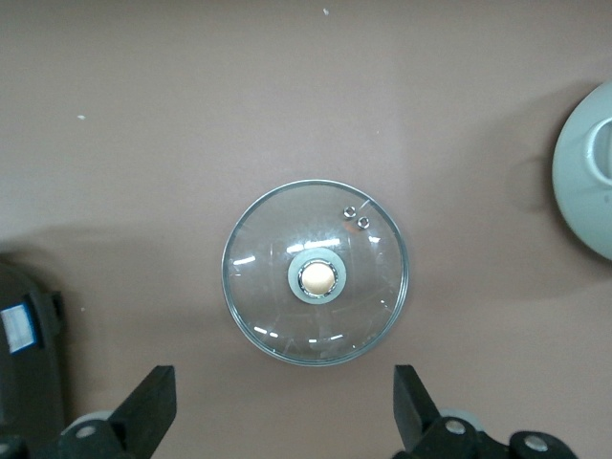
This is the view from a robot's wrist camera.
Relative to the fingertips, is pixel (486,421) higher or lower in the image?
lower
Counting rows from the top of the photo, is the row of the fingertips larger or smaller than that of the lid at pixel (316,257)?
larger
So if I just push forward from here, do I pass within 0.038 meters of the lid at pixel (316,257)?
yes
